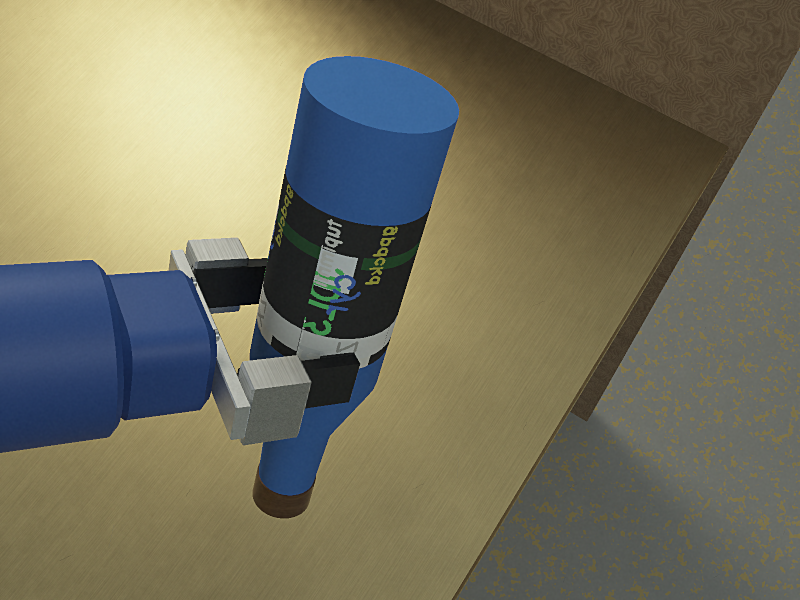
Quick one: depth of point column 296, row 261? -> 14.9 inches
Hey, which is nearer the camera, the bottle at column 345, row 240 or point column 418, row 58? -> the bottle at column 345, row 240
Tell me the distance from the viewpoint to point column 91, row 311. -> 13.8 inches
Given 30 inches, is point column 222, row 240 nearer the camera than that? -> yes
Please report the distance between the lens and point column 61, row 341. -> 13.5 inches
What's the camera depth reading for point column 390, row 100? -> 14.1 inches
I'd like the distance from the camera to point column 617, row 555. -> 54.0 inches
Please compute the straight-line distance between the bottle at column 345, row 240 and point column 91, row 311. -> 3.8 inches
